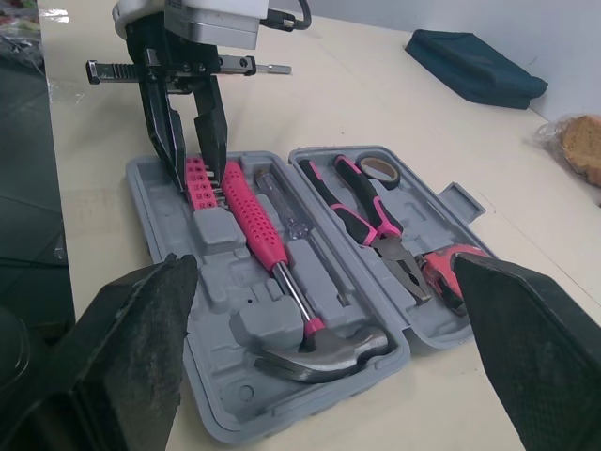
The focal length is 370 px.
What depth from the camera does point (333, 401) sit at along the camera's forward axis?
0.607 feet

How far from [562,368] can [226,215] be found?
212 mm

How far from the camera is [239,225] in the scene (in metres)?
0.258

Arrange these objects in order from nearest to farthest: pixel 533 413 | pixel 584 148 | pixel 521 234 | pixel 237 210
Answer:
pixel 533 413, pixel 237 210, pixel 521 234, pixel 584 148

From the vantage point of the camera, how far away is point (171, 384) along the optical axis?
7.7 centimetres

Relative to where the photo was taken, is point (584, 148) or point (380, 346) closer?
point (380, 346)

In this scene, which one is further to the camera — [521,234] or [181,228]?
[521,234]

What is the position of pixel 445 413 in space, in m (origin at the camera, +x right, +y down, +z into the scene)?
(0.086, 0.117, 0.222)

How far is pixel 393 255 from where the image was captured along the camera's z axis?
27.6cm

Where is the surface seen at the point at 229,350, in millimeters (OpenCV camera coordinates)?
(-39, 70, 198)

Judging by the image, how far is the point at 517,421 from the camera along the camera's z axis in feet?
0.237

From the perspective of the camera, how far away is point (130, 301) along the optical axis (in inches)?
2.59

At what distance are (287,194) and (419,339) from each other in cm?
14.1

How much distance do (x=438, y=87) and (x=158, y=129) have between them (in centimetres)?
57.9

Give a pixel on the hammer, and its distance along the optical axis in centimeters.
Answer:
(264, 231), 25.0 centimeters

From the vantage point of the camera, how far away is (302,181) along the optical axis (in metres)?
0.305

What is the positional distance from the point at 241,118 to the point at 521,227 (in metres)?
0.328

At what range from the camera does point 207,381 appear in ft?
0.575
